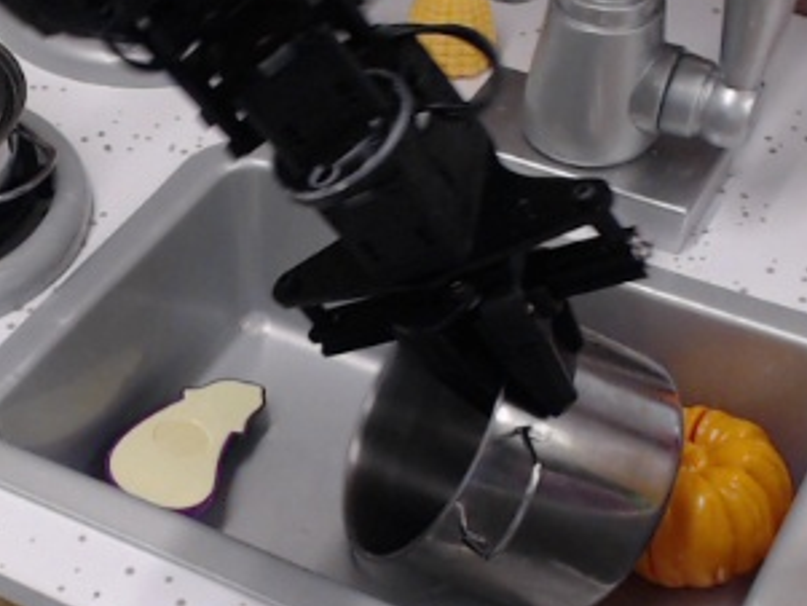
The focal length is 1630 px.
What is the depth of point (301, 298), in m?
0.45
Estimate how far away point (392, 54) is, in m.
0.41
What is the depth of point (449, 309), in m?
0.44
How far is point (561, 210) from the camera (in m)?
0.41
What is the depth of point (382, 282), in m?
0.43
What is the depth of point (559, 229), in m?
0.41
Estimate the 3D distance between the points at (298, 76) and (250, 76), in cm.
1.2
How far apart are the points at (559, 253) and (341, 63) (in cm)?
8.6
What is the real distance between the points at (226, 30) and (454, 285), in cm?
9.8
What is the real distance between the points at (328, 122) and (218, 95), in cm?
2.7
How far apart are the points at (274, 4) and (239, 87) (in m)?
0.02
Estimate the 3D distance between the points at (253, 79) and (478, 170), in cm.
8.5
